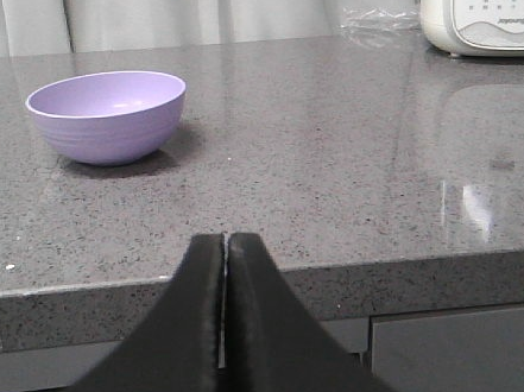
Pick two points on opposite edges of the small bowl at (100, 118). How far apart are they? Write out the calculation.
True size ≈ 11.5 cm
Edge pixels: (32, 118), (180, 118)
Apparent size = 180 - 32 = 148 px
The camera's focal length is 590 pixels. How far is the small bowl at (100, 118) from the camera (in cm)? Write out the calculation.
Depth = focal length × true size / apparent size = 590 × 11.5 / 148 = 45.8 cm
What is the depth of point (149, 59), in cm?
86.4
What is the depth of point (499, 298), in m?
0.37
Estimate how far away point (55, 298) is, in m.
0.34
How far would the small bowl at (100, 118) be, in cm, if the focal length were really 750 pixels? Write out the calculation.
Depth = focal length × true size / apparent size = 750 × 11.5 / 148 = 58.3 cm
